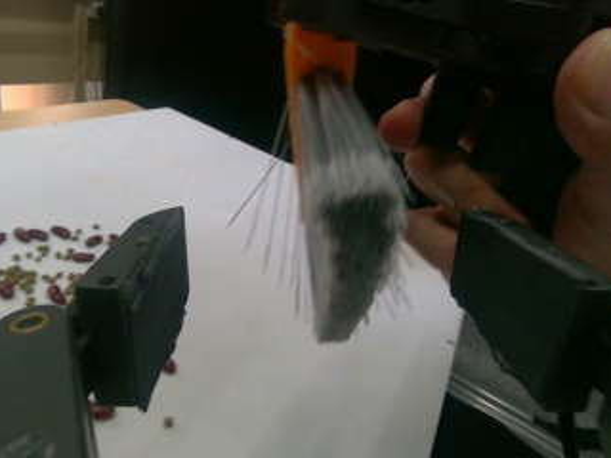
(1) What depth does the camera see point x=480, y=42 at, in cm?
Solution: About 10.6 cm
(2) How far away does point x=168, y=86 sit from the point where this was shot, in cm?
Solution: About 122.6 cm
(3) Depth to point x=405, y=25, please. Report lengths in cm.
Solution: About 10.4 cm
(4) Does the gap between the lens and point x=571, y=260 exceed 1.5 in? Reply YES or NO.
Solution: YES
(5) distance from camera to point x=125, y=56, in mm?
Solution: About 1338 mm
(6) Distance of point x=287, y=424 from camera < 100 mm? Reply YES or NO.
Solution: NO
